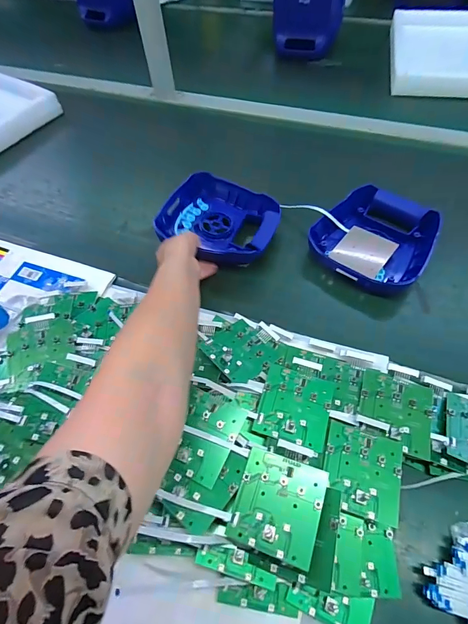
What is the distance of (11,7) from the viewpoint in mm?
1486

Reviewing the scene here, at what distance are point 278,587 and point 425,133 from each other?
2.825 feet

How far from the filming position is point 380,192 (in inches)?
23.08

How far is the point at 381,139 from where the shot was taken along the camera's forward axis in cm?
76.2

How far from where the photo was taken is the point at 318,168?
2.677 ft

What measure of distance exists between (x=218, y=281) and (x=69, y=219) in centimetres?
31.8

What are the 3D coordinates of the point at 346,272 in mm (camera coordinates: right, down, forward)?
(167, -58, 522)

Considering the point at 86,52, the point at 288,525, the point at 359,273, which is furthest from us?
the point at 86,52

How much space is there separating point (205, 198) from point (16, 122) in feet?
1.673

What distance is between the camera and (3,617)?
13.5cm

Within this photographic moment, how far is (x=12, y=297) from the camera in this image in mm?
541

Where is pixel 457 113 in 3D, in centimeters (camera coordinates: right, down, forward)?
(54.5, -48.4, 86.0)

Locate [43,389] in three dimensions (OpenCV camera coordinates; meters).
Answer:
(-0.207, 0.085, 0.383)

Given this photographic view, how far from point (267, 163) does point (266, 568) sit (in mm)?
764

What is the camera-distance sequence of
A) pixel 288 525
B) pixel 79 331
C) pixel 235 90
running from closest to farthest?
1. pixel 288 525
2. pixel 79 331
3. pixel 235 90

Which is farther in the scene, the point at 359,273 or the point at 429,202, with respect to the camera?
the point at 429,202

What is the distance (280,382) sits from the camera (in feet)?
1.306

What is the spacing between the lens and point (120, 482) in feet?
0.651

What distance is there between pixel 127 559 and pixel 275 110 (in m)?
0.896

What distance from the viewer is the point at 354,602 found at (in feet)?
1.053

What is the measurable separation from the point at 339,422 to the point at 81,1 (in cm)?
142.6

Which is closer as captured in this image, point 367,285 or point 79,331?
point 79,331

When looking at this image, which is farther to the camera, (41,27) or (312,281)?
(41,27)
